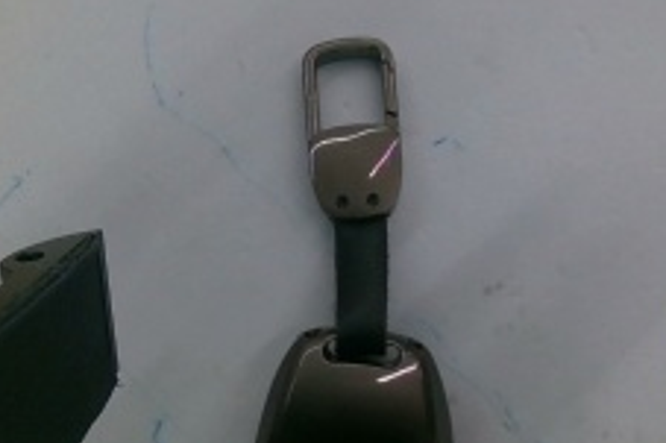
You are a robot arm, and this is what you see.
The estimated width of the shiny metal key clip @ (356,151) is 20 millimeters.
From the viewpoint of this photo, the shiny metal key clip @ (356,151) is 139 millimeters away.
